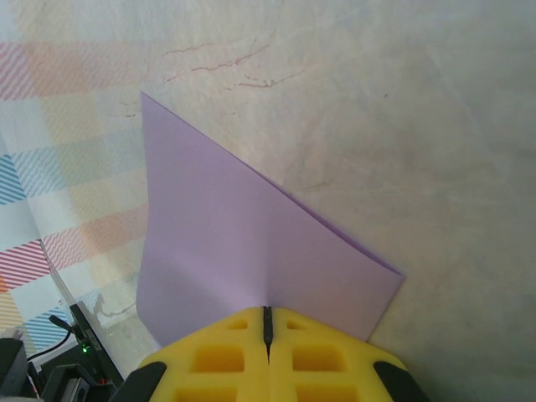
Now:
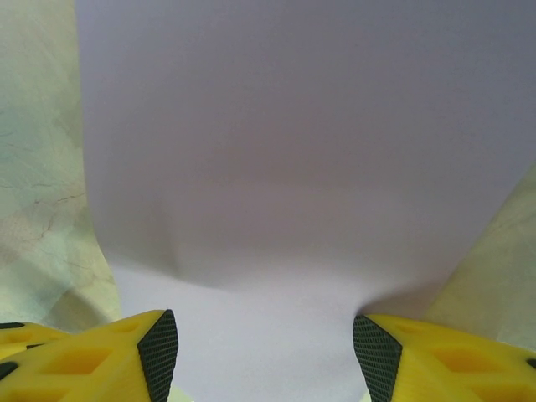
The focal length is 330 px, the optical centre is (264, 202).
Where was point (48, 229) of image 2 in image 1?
[130, 281]
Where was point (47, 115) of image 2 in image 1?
[133, 235]
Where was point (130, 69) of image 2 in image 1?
[165, 243]
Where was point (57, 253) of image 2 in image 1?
[132, 295]
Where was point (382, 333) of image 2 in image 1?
on the gripper
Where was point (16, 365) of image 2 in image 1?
on the gripper
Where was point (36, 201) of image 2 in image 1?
[126, 265]
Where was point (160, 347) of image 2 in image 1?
on the gripper
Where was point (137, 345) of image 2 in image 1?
on the gripper
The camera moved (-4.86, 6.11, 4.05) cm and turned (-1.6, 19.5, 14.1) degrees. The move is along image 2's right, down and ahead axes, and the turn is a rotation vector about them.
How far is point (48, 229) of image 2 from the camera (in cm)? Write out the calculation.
Match in image 1: (130, 281)
Lens distortion: small
Corrected for the turn = (130, 281) rotated by (1.6, -19.5, -14.1) degrees = (5, 340)
Shift in y = 340 - 229 = 111 px
Pixels from centre = 340 - 202 = 138 px
Depth = (focal length * move down - pixels from centre * move ahead) / shift = (330 * 6.11 - 138 * 4.05) / 111 = (2016.3 - 558.9) / 111 = 1457.4 / 111 = 13.1 cm
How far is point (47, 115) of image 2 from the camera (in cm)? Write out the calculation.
Match in image 1: (133, 235)
Lens distortion: small
Corrected for the turn = (133, 235) rotated by (1.6, -19.5, -14.1) degrees = (-7, 286)
Shift in y = 286 - 115 = 171 px
Pixels from centre = 286 - 202 = 84 px
Depth = (focal length * move down - pixels from centre * move ahead) / shift = (330 * 6.11 - 84 * 4.05) / 171 = (2016.3 - 340.2) / 171 = 1676.1 / 171 = 9.8 cm
